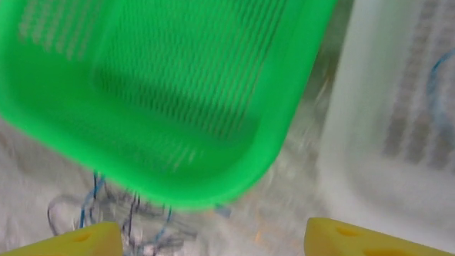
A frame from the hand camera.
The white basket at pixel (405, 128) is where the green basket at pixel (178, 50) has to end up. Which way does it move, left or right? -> right
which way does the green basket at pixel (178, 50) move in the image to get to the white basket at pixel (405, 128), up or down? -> down
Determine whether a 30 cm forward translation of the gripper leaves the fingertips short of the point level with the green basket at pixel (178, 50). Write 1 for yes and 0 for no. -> 0
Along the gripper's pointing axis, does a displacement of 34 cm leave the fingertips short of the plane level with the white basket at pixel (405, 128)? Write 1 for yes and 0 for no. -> 0
